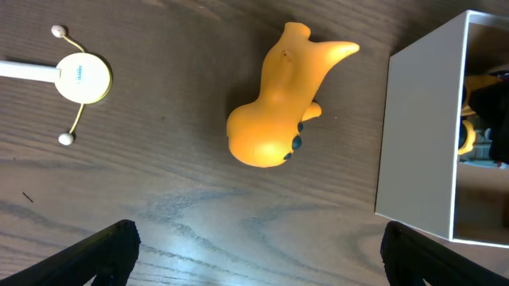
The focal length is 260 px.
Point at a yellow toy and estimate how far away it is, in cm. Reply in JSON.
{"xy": [264, 125], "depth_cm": 21.9}
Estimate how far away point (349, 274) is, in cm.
28.6
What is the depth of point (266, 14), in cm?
29.1
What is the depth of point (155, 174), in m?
0.266
